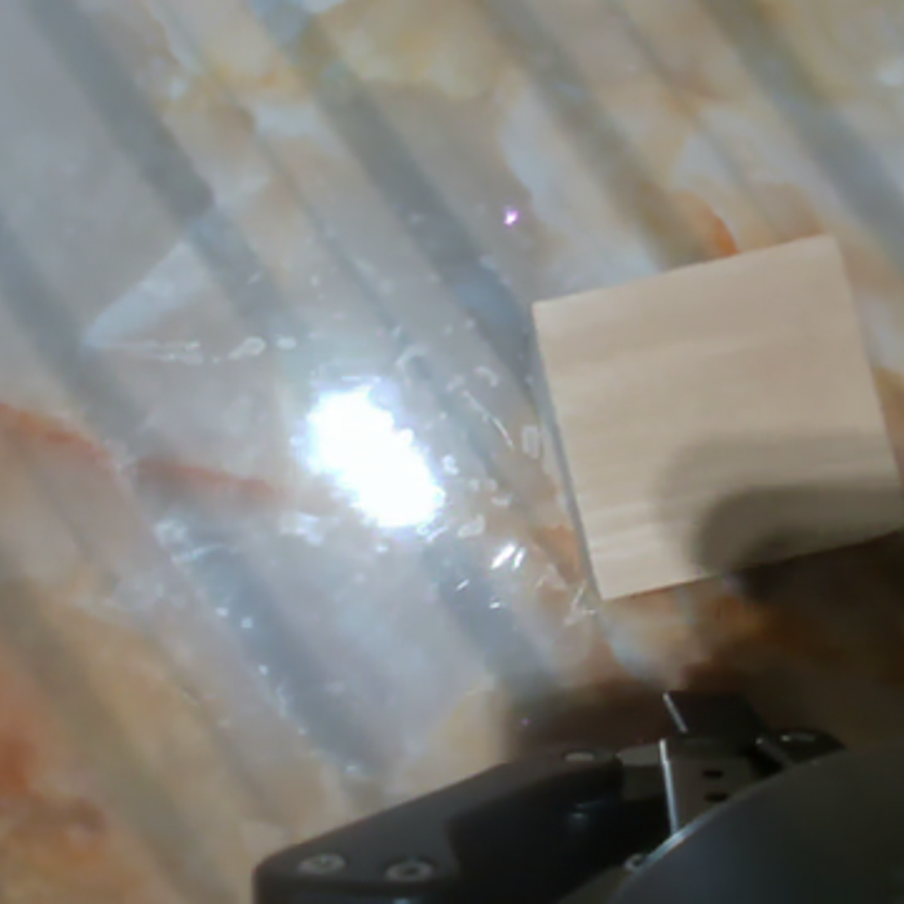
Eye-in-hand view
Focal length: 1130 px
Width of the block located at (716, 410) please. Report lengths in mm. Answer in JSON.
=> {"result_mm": 60}
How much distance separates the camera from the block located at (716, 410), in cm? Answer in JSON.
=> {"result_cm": 21.6}
